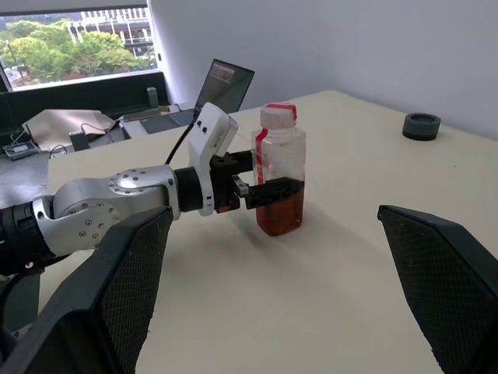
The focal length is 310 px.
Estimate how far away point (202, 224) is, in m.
0.408
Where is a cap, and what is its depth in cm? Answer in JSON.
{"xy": [278, 116], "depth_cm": 31.5}
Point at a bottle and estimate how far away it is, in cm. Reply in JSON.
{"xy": [278, 144], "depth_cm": 32.8}
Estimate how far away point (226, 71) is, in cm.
92.3
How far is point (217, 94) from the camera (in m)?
0.952
